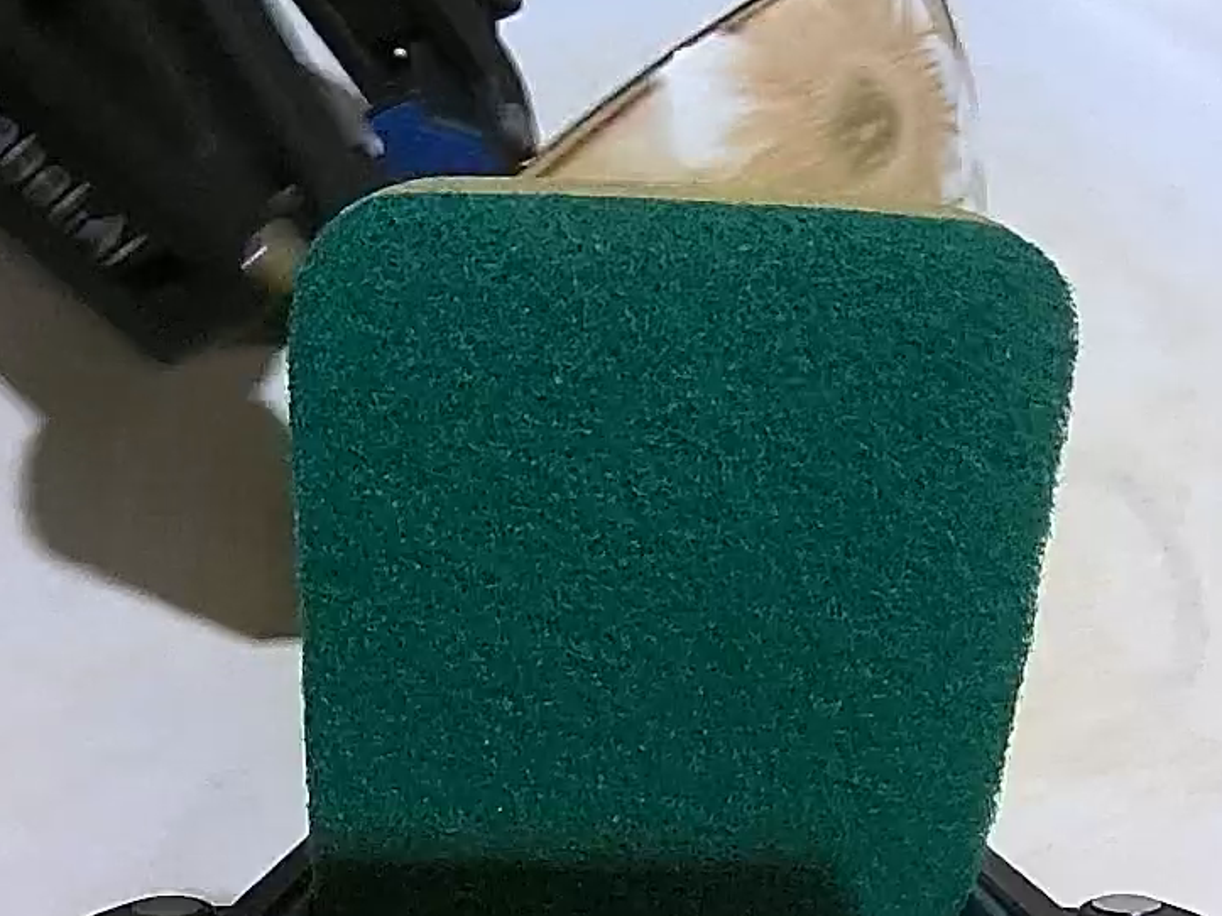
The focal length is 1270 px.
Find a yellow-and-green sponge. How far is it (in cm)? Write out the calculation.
Position in the image: (671, 658)
Edge pixels: (304, 676), (1014, 715)
Apparent size = √((1014 − 304)² + (715 − 676)²) = 711 px
Physical size ≈ 5.9 cm
Distance from the camera = focal length × physical size / apparent size = 1270 × 5.9 / 711 = 10.5 cm
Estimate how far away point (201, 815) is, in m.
0.186
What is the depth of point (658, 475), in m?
0.096
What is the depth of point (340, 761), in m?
0.102
